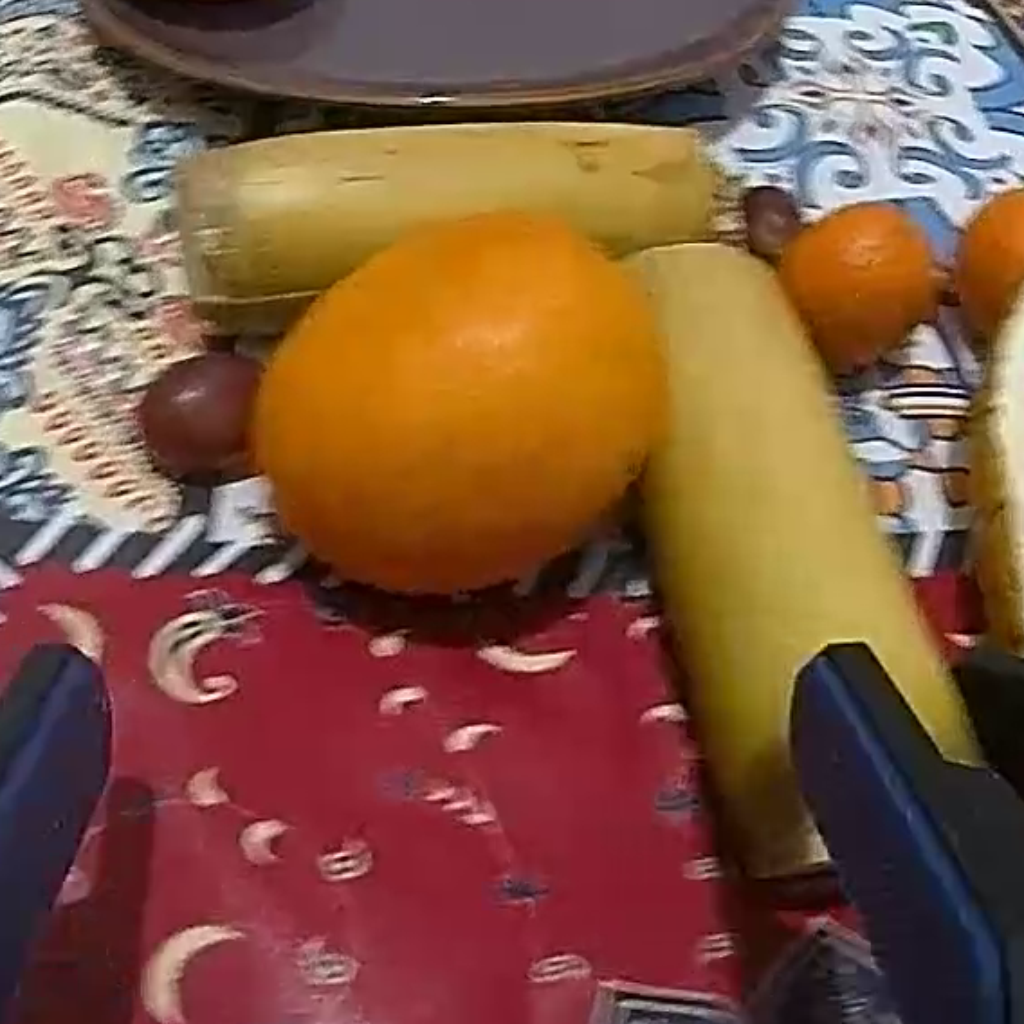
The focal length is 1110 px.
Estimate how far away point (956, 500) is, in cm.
18.6
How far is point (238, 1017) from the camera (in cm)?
12.0
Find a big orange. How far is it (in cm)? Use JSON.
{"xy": [457, 408], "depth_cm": 14.8}
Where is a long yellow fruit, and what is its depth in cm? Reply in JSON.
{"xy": [777, 563], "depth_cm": 15.1}
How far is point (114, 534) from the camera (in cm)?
17.5
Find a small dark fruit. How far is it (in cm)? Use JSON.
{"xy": [197, 408], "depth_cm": 18.1}
